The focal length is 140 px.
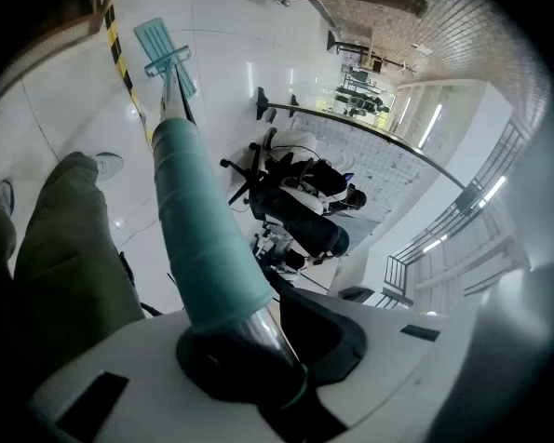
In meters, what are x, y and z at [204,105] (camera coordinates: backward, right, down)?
(-0.598, -0.403, -0.657)

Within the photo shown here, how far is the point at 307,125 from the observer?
4.999 ft

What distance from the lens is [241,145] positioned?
3.409ft

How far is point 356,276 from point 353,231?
1569mm

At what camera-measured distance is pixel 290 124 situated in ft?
5.135

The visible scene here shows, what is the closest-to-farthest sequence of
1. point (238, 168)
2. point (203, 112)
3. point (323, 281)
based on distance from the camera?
1. point (203, 112)
2. point (238, 168)
3. point (323, 281)

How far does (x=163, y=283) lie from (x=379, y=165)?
8.116 feet

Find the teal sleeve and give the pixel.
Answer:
(207, 234)

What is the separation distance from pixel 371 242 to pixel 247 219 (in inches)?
126.58

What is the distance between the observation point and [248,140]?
1.074m

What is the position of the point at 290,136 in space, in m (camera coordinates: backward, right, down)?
(-1.149, 0.131, -0.767)

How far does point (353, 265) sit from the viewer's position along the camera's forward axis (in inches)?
133.53

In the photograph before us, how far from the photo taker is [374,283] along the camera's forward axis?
2.806 metres

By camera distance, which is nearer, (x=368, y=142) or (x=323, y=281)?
(x=368, y=142)

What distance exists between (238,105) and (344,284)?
13.391 feet

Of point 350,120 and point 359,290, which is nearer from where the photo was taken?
point 350,120

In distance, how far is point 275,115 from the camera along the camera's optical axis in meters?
1.141

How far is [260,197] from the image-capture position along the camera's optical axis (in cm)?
95.7
